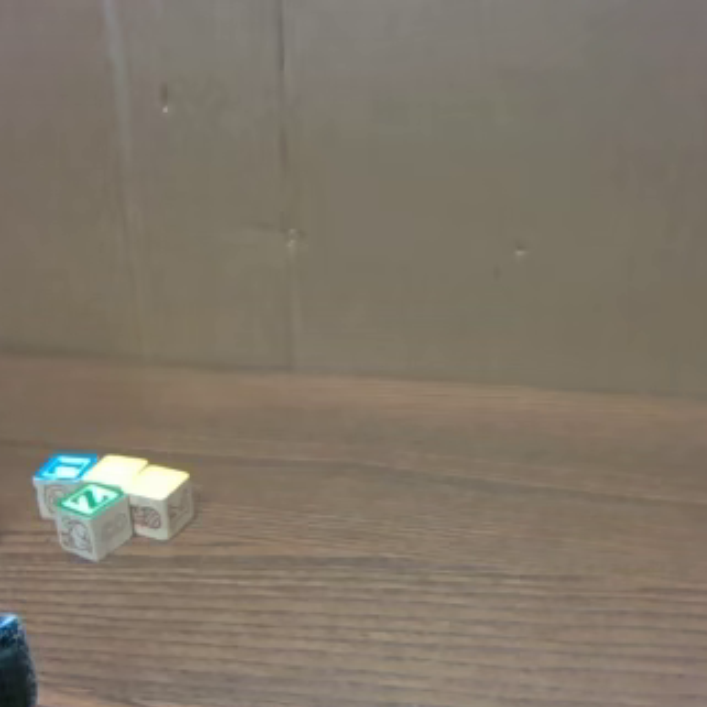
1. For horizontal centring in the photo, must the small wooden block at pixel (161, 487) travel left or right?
Right.
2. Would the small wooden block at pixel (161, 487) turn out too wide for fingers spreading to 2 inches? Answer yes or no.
No.
